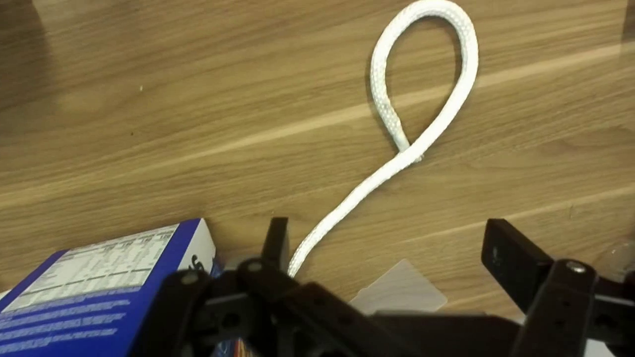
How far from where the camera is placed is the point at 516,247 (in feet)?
0.44

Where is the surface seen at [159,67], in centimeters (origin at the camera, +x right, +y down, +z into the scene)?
(-14.3, -10.2, 32.6)

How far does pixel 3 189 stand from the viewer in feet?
1.17

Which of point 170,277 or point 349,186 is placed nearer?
point 170,277

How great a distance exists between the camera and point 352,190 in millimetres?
390

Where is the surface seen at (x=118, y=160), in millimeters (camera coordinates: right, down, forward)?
(-197, -20, 357)

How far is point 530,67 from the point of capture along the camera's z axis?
35.1 centimetres

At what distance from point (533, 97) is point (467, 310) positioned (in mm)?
270

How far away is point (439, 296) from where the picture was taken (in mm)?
453

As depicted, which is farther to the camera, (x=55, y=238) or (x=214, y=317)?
(x=55, y=238)

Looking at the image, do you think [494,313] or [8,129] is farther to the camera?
[494,313]

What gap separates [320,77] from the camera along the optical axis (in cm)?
34.1

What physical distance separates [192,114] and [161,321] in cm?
28.5

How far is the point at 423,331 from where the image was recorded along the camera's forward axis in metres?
0.09

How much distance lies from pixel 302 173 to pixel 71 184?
9.01 inches

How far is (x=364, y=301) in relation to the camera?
1.463 ft

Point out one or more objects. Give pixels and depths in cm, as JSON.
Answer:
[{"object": "table", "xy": [198, 98], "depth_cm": 34.0}]

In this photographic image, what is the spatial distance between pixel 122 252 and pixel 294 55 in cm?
24.5
